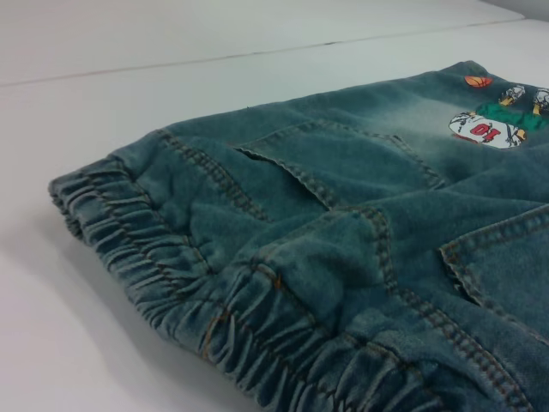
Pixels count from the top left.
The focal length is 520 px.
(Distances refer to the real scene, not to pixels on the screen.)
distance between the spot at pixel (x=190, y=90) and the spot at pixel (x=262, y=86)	0.071 m
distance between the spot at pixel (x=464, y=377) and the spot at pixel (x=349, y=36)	0.536 m
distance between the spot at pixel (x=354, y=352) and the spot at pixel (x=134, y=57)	0.397 m
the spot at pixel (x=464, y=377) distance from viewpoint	0.217 m
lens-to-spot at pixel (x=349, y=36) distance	0.668 m
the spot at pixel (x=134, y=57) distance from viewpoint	0.513 m
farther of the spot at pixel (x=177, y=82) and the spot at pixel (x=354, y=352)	The spot at pixel (x=177, y=82)
